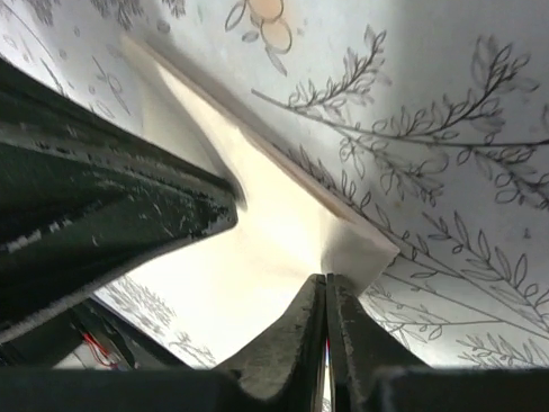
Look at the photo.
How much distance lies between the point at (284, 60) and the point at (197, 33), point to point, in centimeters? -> 2.8
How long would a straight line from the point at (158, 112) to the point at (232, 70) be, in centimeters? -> 4.7
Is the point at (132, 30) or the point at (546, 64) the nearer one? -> point at (546, 64)
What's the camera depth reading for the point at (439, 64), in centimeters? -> 8.3
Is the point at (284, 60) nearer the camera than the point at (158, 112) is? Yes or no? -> Yes.
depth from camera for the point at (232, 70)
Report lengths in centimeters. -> 12.5
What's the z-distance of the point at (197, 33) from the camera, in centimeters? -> 12.6
